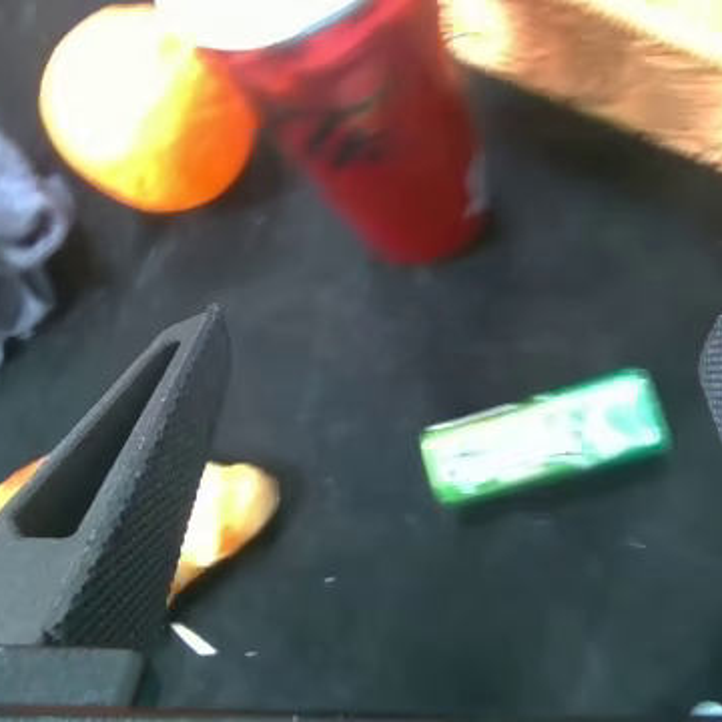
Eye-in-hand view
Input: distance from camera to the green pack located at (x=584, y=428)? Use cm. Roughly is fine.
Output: I'd estimate 22cm.
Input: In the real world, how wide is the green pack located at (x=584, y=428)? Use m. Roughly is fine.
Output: About 0.03m across.
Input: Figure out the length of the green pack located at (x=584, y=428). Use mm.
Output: Maybe 82mm.
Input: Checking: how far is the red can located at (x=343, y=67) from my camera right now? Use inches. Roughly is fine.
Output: 5in, roughly.
